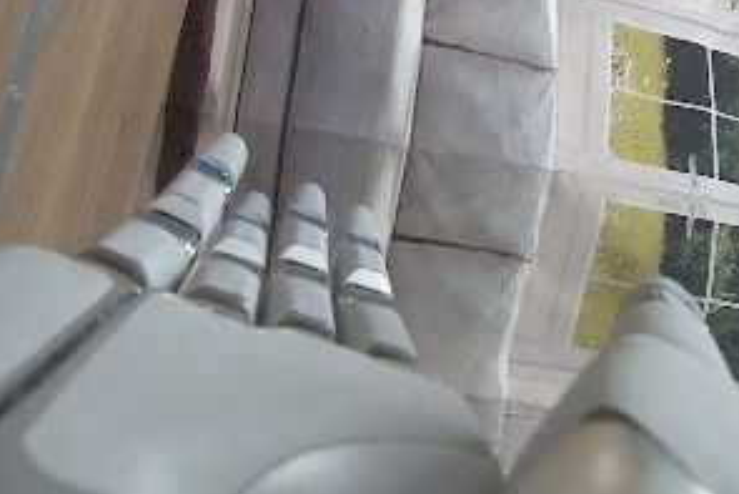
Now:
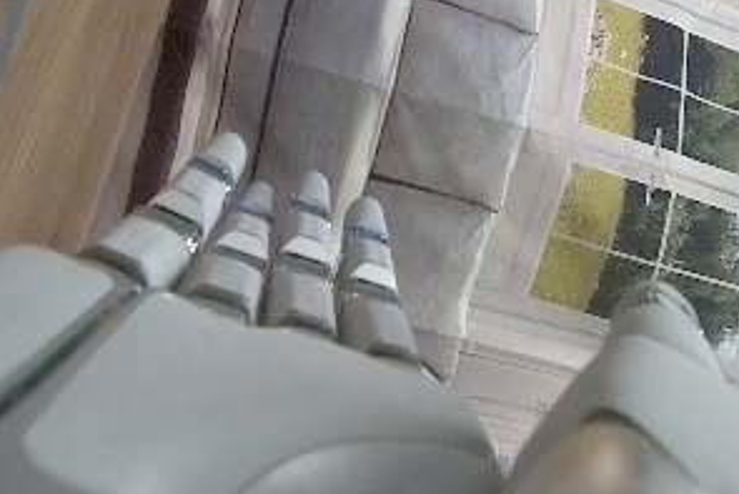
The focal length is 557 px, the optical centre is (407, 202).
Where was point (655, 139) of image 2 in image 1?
[689, 166]
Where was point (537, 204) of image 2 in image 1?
[572, 248]
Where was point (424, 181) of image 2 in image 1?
[449, 237]
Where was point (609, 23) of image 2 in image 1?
[629, 50]
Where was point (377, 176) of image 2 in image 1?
[399, 237]
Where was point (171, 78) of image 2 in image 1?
[176, 155]
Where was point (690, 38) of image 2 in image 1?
[713, 55]
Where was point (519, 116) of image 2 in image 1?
[545, 158]
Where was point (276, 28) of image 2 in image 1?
[282, 95]
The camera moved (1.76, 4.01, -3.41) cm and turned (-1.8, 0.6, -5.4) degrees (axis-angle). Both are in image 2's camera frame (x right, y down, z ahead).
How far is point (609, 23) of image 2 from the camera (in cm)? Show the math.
In image 1: (629, 50)
Lens distortion: small, but non-square pixels can throw off triangulation
Depth ≈ 64.1 cm
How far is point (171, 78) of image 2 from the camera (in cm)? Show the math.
In image 1: (176, 155)
Lens distortion: small, but non-square pixels can throw off triangulation
Depth ≈ 55.5 cm
